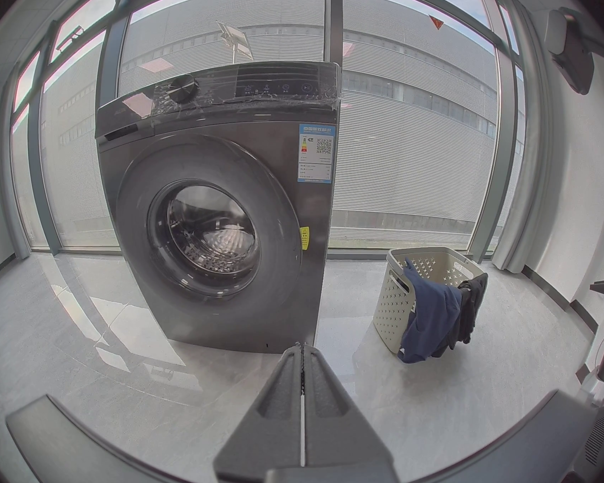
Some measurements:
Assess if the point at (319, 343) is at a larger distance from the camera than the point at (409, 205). No
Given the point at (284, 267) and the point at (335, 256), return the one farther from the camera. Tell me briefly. The point at (335, 256) sits farther back.
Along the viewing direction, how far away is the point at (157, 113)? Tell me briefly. Approximately 10.5in.
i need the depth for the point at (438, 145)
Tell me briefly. Roughly 40.5in from the viewpoint.
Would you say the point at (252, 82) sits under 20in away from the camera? Yes
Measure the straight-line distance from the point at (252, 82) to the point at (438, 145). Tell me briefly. I get 52.6in.
